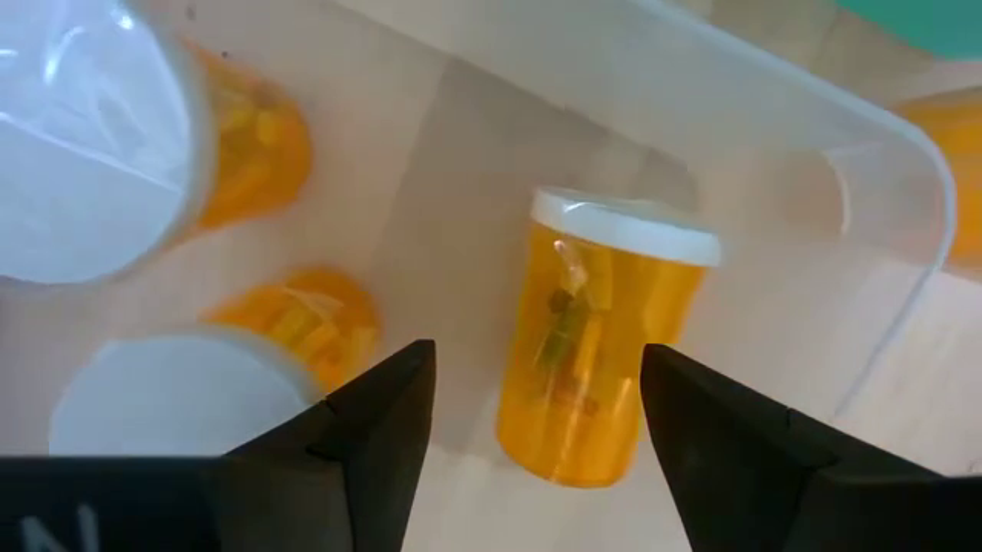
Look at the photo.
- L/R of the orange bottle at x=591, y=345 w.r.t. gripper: right
